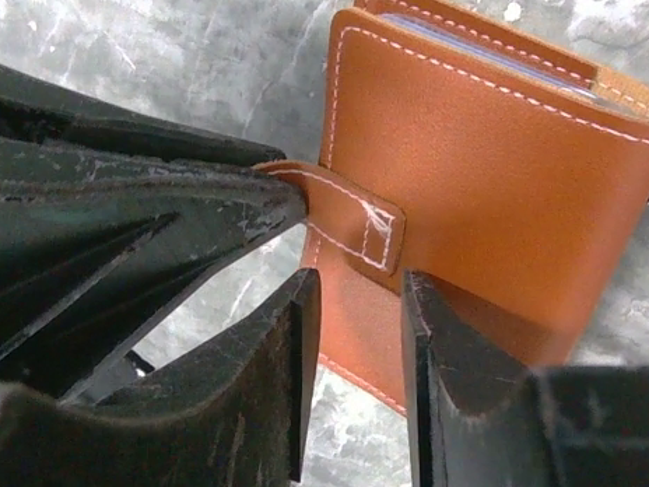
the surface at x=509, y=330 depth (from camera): 0.14 meters
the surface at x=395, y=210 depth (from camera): 0.14 meters
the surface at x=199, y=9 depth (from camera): 0.18 meters
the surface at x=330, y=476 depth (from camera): 0.23 meters
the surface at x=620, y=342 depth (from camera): 0.14 meters
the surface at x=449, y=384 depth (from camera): 0.08 meters
